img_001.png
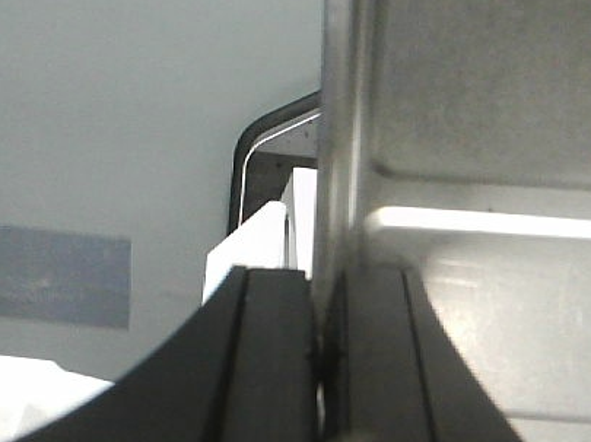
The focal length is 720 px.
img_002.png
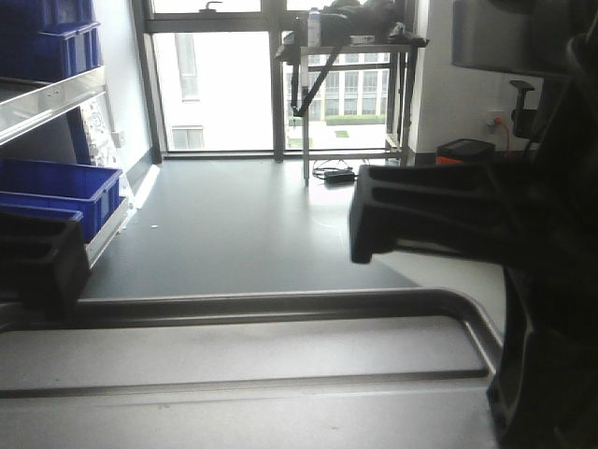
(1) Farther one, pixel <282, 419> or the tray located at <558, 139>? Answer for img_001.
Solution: The tray located at <558, 139>
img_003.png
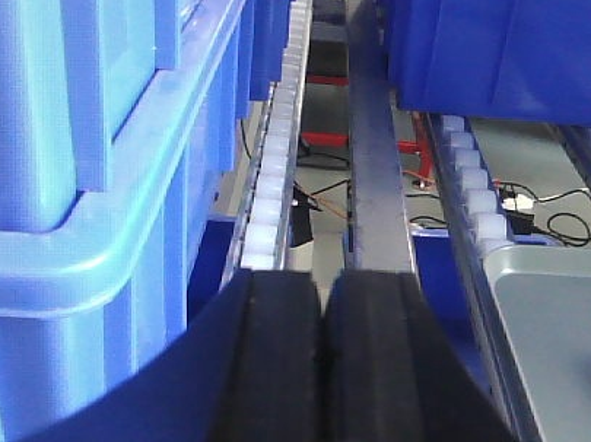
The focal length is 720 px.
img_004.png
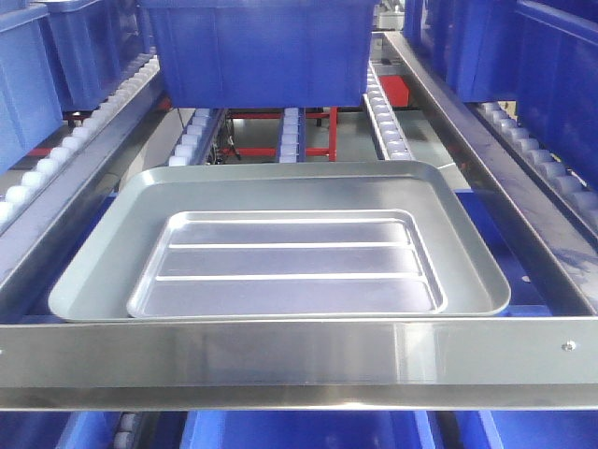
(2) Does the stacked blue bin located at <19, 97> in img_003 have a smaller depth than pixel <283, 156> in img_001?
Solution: Yes
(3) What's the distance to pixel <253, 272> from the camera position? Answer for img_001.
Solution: 4.7 in
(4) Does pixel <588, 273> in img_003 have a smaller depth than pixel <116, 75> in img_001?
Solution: Yes
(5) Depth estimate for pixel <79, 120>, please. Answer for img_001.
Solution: 38.3 in
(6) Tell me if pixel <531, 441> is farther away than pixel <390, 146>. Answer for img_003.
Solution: No
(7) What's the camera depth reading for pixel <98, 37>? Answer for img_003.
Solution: 8.5 in
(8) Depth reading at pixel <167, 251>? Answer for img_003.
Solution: 13.3 in
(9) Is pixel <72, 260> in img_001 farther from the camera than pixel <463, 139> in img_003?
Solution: Yes
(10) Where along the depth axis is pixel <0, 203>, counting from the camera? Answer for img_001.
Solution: 40.6 in
